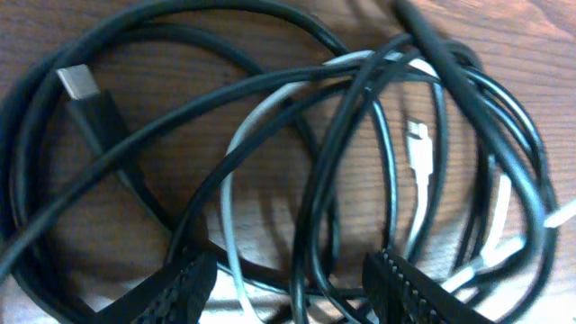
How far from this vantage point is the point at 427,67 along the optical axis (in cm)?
12.0

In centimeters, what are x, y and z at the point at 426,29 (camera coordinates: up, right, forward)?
(5.0, 5.1, 10.8)

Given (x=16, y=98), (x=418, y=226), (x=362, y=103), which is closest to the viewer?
(x=16, y=98)

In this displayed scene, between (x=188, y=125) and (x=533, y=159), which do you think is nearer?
(x=188, y=125)

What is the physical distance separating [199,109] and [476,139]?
0.448 feet

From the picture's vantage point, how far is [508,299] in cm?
18.4

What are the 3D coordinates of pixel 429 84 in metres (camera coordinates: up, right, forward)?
(0.035, 0.062, 0.130)

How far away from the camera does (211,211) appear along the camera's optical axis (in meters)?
0.101

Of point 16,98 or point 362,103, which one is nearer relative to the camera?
point 16,98

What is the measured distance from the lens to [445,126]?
13.5 centimetres

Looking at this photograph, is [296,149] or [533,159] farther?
[533,159]

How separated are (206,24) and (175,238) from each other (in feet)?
0.224

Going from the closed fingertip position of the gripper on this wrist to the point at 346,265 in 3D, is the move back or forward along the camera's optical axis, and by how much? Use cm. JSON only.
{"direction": "forward", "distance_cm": 3.3}

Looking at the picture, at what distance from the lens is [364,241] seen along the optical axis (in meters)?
0.130

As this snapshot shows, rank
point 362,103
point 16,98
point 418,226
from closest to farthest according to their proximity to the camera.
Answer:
point 16,98
point 362,103
point 418,226

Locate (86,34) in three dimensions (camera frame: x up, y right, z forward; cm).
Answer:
(3.4, -5.4, 7.7)

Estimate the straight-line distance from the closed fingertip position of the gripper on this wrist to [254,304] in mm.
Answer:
31

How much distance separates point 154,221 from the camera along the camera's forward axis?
9.3 cm

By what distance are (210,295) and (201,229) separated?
2.6cm

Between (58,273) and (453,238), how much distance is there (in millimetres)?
169

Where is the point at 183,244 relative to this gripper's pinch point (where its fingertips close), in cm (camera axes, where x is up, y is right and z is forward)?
(0.7, -3.4, 0.0)

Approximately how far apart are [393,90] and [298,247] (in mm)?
76

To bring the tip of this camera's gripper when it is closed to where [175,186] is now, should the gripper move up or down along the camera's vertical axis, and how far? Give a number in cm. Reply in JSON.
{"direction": "up", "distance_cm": 2.6}

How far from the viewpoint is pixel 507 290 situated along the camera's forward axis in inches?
7.13

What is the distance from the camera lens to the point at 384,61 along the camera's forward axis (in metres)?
0.106

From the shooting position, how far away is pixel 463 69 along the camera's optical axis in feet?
0.413

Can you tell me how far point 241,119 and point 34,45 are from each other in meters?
0.058
